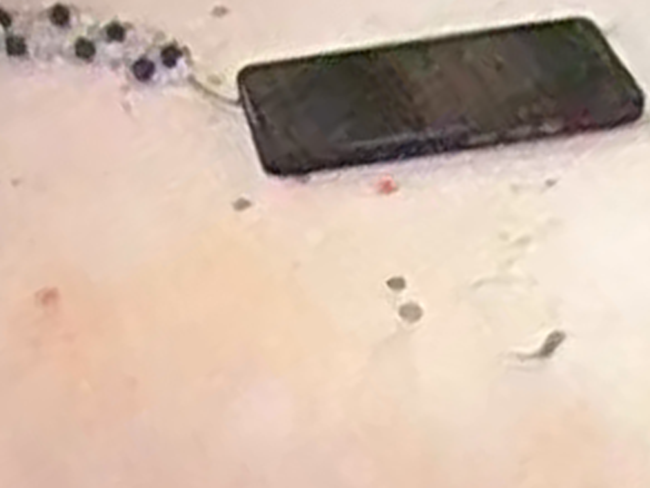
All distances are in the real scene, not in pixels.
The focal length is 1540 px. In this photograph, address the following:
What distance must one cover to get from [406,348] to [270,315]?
2.03 inches

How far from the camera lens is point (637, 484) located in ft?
1.620

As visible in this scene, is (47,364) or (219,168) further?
(219,168)

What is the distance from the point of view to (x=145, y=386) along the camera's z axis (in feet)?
1.772

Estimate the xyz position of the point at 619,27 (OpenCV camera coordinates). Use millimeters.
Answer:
(136, -99, 713)

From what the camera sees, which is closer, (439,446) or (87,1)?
(439,446)

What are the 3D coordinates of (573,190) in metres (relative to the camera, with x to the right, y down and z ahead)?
(0.099, -0.021, 0.620)

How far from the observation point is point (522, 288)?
57.2cm

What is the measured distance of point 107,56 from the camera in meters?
0.703

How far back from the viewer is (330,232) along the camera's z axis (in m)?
0.603

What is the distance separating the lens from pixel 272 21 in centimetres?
71.7

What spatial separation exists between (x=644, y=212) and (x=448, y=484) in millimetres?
162

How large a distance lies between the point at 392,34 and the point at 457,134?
3.01 inches

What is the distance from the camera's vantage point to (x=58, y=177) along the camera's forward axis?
0.636 metres

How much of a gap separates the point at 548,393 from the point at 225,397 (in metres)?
0.111

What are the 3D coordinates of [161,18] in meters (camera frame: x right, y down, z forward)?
(-0.079, -0.108, 0.733)

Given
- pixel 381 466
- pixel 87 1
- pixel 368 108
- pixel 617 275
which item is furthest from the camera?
pixel 87 1

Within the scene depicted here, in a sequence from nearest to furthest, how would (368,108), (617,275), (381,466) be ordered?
(381,466)
(617,275)
(368,108)

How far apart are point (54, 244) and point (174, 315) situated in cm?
6.8

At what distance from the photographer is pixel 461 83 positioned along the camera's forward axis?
26.14 inches

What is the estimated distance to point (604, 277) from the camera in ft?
1.885

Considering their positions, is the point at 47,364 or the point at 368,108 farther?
the point at 368,108

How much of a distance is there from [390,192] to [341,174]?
2.2 cm
